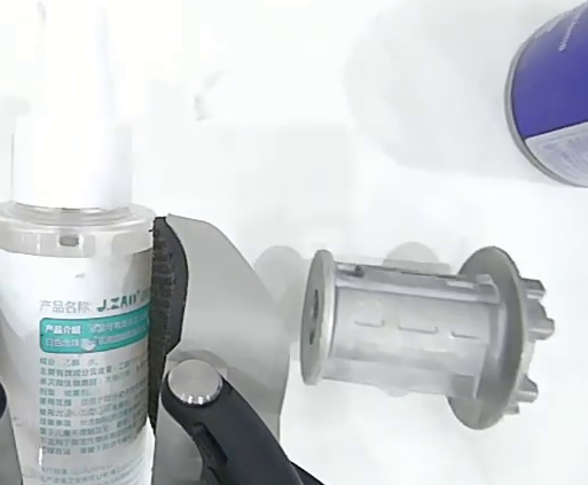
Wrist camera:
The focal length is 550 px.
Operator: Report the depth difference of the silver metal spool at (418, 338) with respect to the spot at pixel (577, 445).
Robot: -58 mm.
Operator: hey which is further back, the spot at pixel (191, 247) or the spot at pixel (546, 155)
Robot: The spot at pixel (546, 155).
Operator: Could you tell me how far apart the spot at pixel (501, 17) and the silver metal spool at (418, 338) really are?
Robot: 130 mm.
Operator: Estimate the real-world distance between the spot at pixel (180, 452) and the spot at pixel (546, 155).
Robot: 182 mm.
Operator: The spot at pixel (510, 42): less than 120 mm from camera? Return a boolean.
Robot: False
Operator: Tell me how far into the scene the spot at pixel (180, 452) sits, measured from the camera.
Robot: 85 mm.
